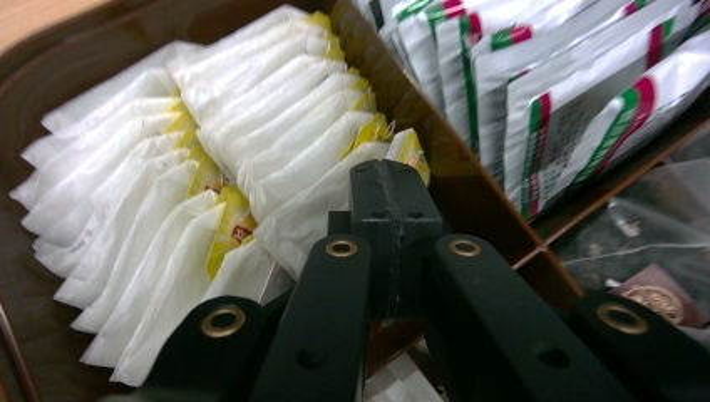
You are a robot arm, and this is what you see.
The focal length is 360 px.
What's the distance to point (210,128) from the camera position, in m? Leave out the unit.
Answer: 0.119
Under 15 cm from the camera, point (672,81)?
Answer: yes
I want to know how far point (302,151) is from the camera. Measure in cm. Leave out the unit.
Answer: 12.0
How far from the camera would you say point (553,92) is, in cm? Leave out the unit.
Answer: 11.2
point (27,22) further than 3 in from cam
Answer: yes
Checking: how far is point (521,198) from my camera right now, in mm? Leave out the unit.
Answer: 134
